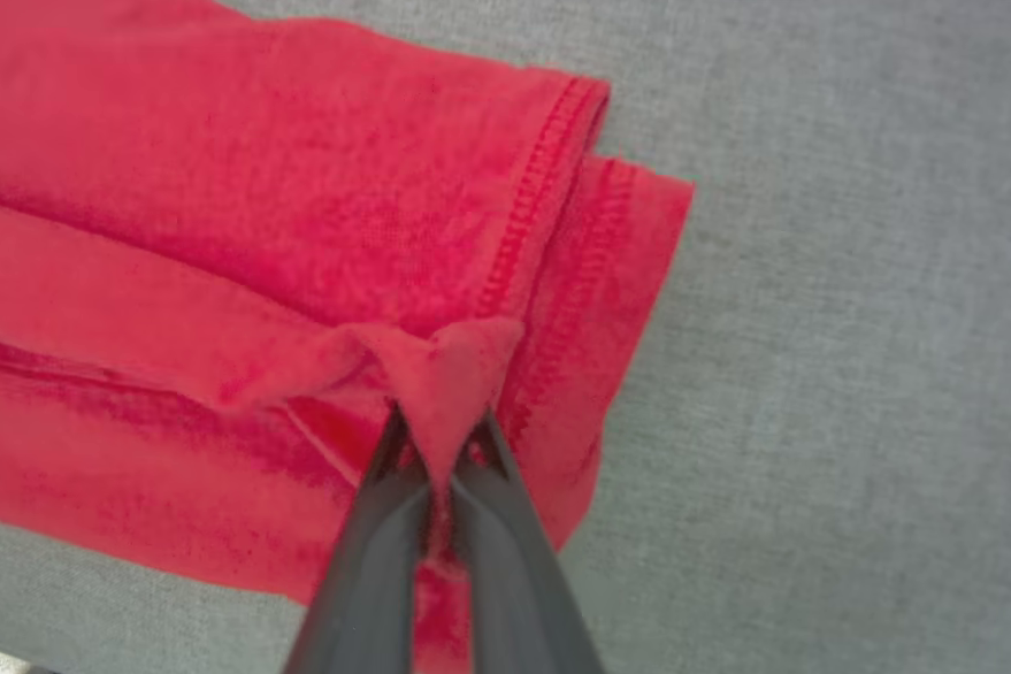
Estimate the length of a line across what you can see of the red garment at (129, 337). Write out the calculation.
Real size ≈ 14.0 cm
Edge pixels: (78, 542), (213, 2)
Size in the image = √((213 - 78)² + (542 - 2)²) = 557 px
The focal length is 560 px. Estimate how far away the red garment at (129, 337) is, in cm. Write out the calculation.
Depth = focal length · real size / size in the image = 560 · 14.0 / 557 = 14.1 cm
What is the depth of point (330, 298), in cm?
12.9
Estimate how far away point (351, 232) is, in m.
0.128
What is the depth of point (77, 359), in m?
0.124
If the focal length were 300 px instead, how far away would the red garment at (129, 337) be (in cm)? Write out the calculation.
Depth = focal length · real size / size in the image = 300 · 14.0 / 557 = 7.5 cm
